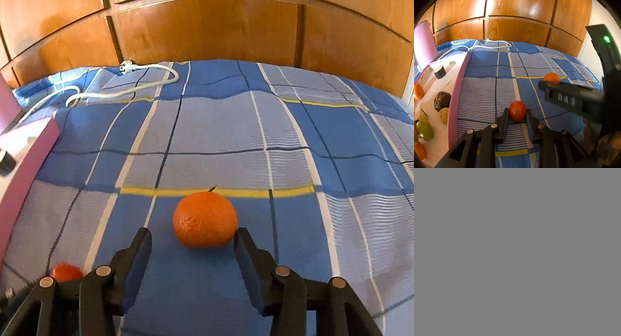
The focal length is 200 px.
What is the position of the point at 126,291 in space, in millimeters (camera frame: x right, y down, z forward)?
(-30, 47, 61)

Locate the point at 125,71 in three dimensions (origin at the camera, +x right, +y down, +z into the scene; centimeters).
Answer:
(-17.1, -21.0, 36.9)

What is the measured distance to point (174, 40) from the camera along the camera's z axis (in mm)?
342

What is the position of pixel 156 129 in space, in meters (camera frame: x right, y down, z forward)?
(-0.055, -0.043, 0.215)

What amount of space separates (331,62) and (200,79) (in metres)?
0.31

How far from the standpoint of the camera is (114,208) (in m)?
0.15

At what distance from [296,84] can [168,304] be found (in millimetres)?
330

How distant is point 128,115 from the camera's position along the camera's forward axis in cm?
23.4

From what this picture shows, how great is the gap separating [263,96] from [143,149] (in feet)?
0.52

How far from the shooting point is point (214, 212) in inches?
4.08

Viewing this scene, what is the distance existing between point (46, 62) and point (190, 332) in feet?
1.97

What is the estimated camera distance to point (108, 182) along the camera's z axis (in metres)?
0.17

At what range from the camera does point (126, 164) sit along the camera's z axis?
18.2cm

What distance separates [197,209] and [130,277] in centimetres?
4.9

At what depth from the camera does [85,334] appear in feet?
0.11

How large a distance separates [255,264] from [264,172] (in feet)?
0.31

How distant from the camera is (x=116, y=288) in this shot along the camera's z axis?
2.33 inches

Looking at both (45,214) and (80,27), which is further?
(80,27)

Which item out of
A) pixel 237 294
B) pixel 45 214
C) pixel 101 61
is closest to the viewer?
pixel 237 294

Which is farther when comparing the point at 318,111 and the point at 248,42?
the point at 248,42

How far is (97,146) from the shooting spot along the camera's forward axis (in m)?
0.20

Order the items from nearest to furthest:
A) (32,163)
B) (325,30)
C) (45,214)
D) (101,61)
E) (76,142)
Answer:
1. (45,214)
2. (32,163)
3. (76,142)
4. (325,30)
5. (101,61)

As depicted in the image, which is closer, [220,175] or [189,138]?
[220,175]
